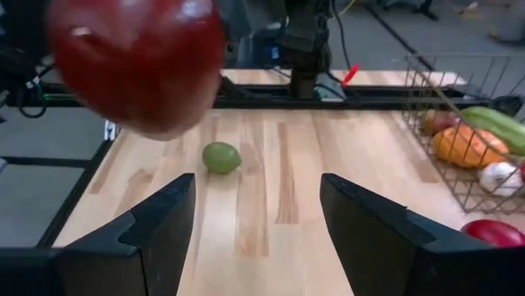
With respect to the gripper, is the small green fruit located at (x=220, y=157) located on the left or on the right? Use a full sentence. To reach the small green fruit located at (x=220, y=157), the hand has to go left.
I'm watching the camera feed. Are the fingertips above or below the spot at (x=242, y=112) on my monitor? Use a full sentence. In the image, the fingertips are below the spot at (x=242, y=112).
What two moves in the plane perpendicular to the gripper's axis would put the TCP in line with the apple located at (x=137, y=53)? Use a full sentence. The in-plane displacement from the gripper axis to the apple located at (x=137, y=53) amounts to 4.8 cm to the left and 4.8 cm up.
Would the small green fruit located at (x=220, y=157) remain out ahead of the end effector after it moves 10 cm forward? Yes
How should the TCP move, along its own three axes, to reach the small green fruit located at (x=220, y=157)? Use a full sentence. The fingertips will meet the small green fruit located at (x=220, y=157) after a gripper-frame move of 3.6 cm to the left, 12.5 cm down and 30.4 cm forward.
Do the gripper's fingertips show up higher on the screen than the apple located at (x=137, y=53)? No.
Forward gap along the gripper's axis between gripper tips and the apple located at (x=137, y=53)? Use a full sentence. The approach-axis offset between the TCP and the apple located at (x=137, y=53) is 1.5 cm.
